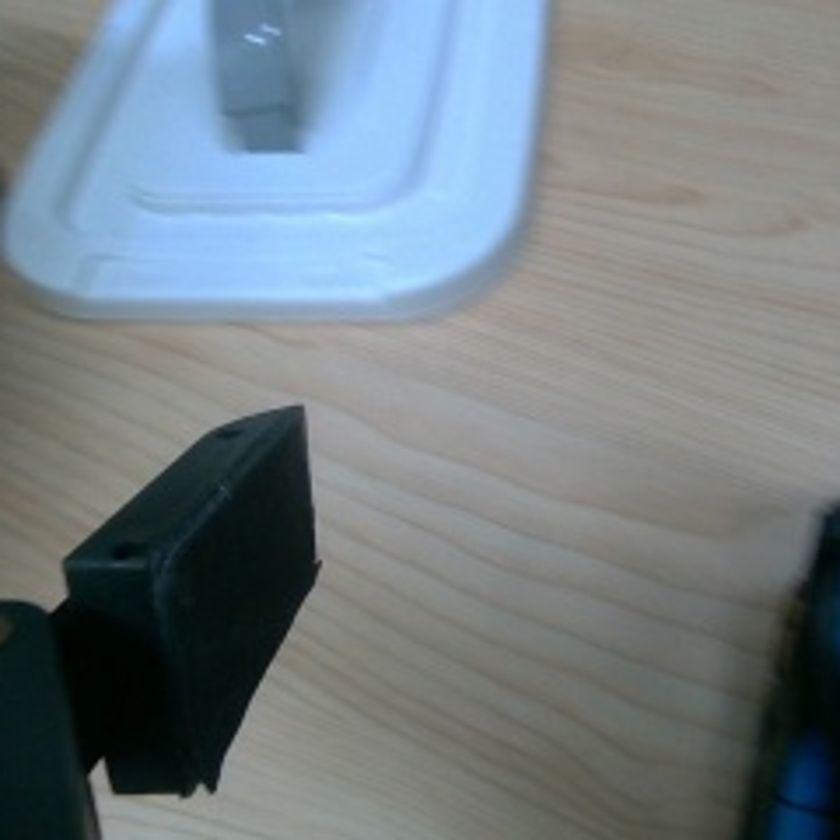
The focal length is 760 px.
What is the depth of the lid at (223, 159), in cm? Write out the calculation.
Real size ≈ 17.1 cm
Edges: (26, 159), (533, 159)
Size in pixels = 533 - 26 = 507 px
Depth = focal length · real size / size in pixels = 760 · 17.1 / 507 = 25.6 cm
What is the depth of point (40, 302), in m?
0.236
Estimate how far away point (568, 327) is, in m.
0.219
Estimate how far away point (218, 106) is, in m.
0.244
